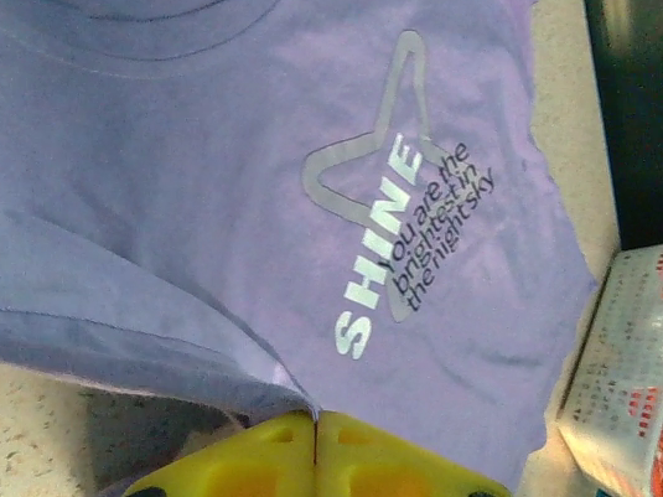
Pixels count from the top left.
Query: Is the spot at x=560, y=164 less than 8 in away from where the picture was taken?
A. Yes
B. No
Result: B
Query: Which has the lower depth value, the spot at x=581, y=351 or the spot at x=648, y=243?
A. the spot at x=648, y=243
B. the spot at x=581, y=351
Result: B
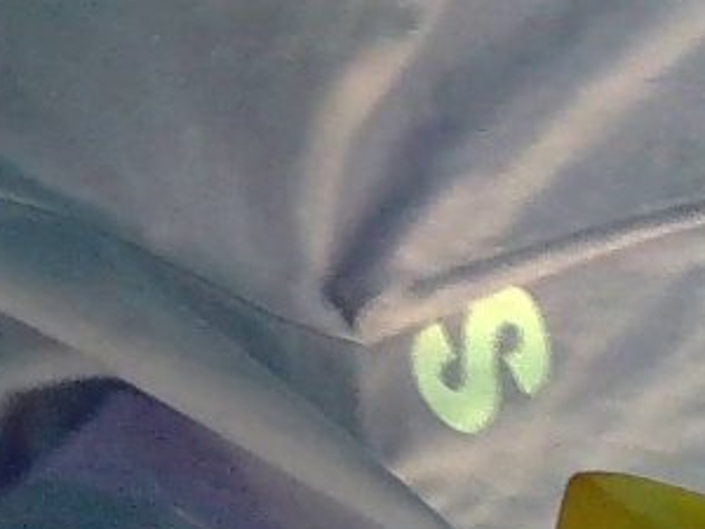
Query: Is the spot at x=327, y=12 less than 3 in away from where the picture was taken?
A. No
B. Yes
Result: A
